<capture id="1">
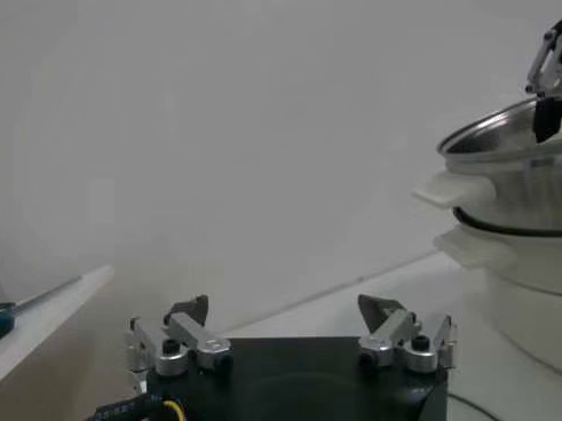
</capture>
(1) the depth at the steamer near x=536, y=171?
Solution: Roughly 281 mm
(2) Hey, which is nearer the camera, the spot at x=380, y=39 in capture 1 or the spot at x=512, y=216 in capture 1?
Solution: The spot at x=512, y=216 in capture 1
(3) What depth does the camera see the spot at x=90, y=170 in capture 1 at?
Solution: Roughly 642 mm
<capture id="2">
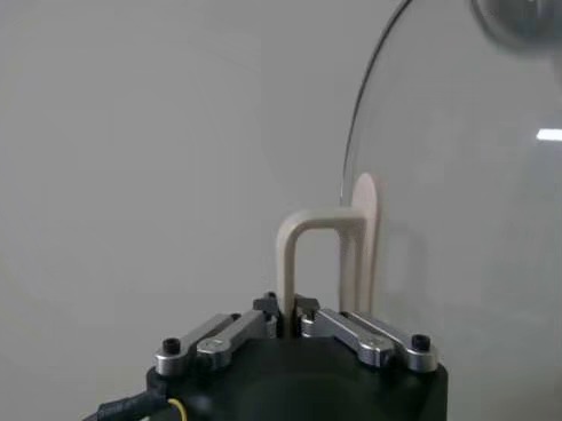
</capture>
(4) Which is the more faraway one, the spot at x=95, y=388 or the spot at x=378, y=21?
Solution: The spot at x=95, y=388
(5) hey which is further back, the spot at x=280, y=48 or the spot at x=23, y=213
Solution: The spot at x=23, y=213
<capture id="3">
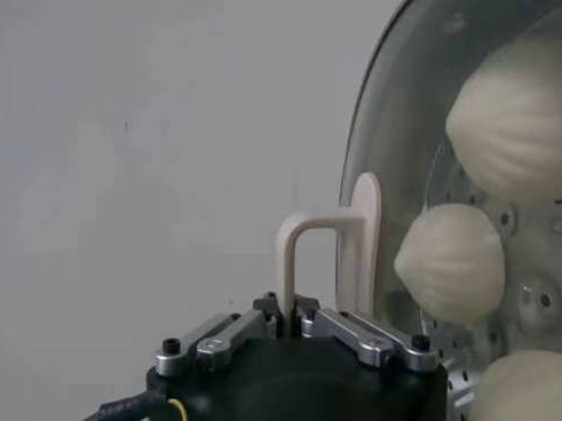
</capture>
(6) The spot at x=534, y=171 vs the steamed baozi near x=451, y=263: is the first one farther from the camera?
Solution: No
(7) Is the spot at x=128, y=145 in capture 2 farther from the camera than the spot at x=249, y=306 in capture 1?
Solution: No
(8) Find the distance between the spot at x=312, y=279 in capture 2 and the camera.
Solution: Roughly 582 mm
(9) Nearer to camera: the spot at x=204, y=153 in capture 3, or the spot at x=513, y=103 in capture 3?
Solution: The spot at x=513, y=103 in capture 3
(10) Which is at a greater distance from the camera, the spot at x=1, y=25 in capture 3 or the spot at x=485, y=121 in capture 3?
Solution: The spot at x=1, y=25 in capture 3
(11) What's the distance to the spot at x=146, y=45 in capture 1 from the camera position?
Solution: Roughly 613 mm
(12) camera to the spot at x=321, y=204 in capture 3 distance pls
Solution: Roughly 496 mm
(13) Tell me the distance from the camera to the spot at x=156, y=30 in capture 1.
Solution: Roughly 610 mm
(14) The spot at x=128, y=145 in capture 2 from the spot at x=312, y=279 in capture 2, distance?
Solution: Roughly 354 mm
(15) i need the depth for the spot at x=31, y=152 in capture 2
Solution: Roughly 596 mm
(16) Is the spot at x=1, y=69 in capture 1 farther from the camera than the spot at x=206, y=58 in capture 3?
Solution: Yes
